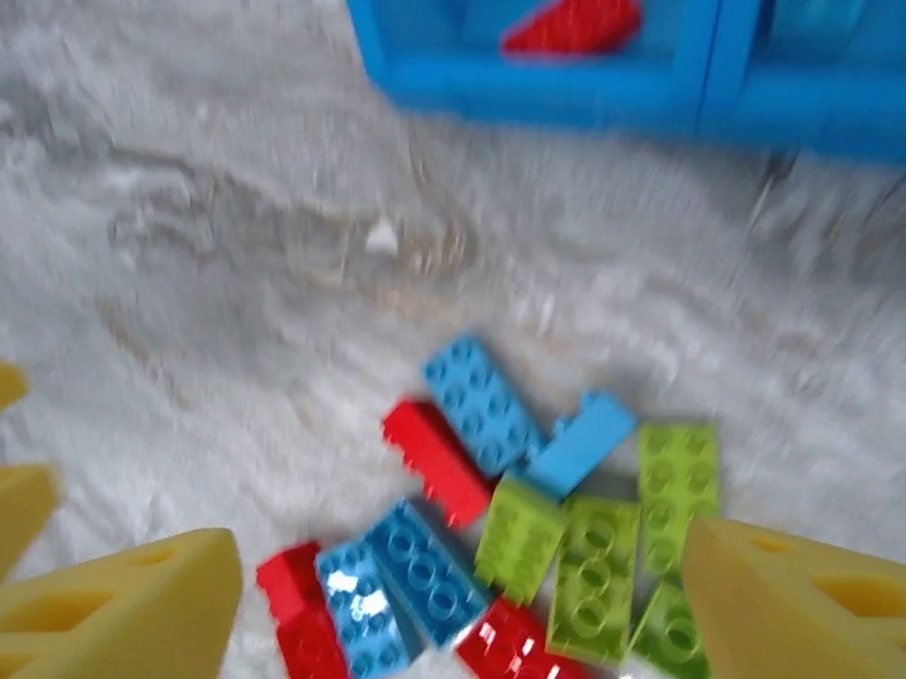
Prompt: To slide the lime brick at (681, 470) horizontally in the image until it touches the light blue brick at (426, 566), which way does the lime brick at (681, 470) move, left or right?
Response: left

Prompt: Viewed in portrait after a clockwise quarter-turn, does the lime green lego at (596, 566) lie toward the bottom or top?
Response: bottom

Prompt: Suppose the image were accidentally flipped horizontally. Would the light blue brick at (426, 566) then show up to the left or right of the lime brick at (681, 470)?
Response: right

